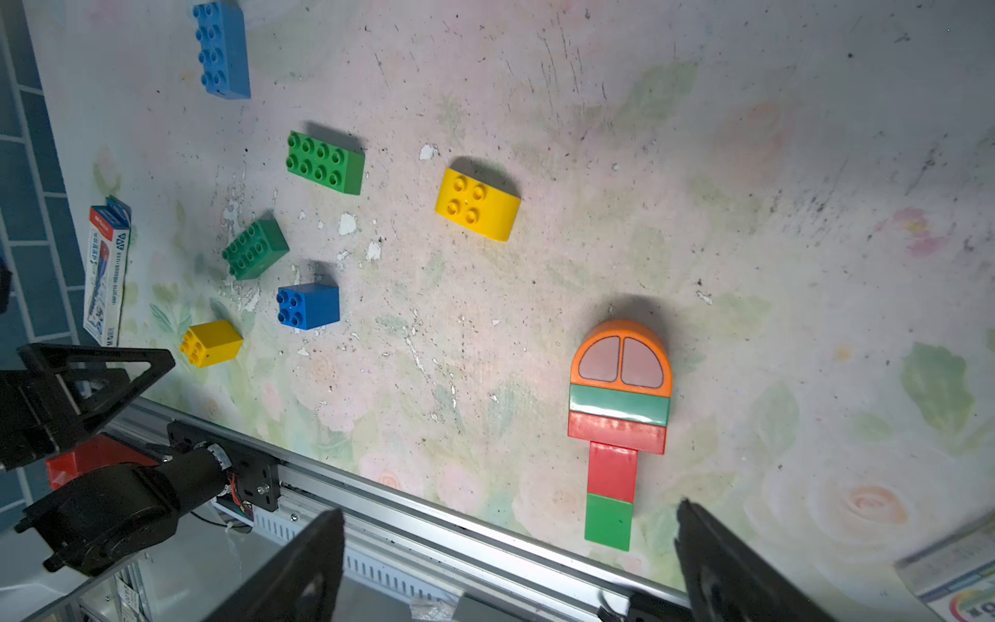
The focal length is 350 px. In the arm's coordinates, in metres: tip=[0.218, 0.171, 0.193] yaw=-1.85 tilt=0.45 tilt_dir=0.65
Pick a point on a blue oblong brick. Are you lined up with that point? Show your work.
Blue oblong brick: at (219, 47)
Where the gripper would land: (587, 357)
Error right in the image ~ -0.334 m
Error up in the image ~ 0.228 m
Image right, in the arm's axes = (cos(yaw), sin(yaw)) = (cos(-1.85), sin(-1.85)) = (-0.276, -0.961)
Image up, in the arm's axes = (-sin(yaw), cos(yaw)) = (0.961, -0.276)
Move = error right * image right + error up * image up = -0.334 * (-0.276, -0.961) + 0.228 * (0.961, -0.276) = (0.311, 0.258) m
Goal = tip + move = (0.218, 0.171) + (0.311, 0.258) = (0.529, 0.429) m
Length of the move = sqrt(0.311**2 + 0.258**2) = 0.404 m
Lined up (within 0.02 m)? 0.404 >= 0.02, so no
